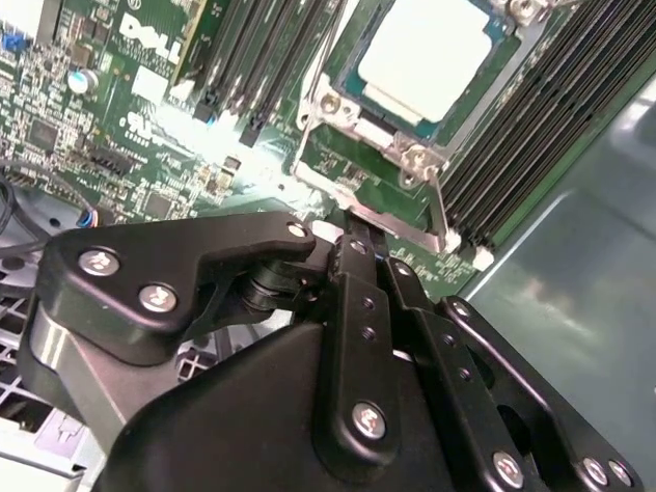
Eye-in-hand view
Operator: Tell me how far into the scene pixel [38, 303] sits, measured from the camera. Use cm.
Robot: 6.9 centimeters.
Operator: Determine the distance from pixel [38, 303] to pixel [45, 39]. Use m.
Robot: 0.153 meters.
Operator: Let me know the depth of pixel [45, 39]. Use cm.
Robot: 16.7 centimeters.
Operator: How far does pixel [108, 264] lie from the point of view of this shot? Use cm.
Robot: 7.0 centimeters.
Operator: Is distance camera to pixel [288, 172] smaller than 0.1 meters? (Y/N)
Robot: N.
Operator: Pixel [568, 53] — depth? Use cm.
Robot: 17.3 centimeters.
